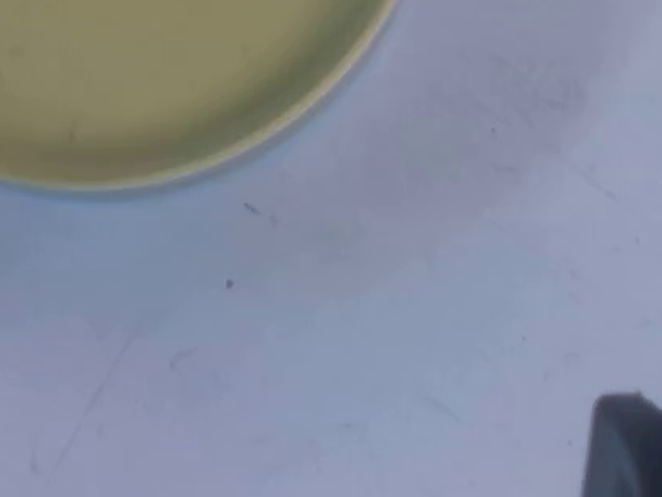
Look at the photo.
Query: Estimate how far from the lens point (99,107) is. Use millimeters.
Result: Point (99,107) appears at a camera distance of 312 millimeters.
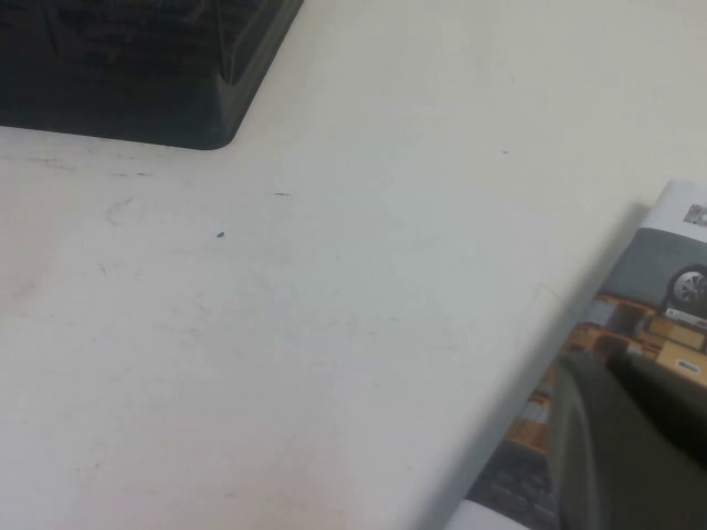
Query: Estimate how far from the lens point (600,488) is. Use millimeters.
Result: Point (600,488) appears at a camera distance of 75 millimeters.
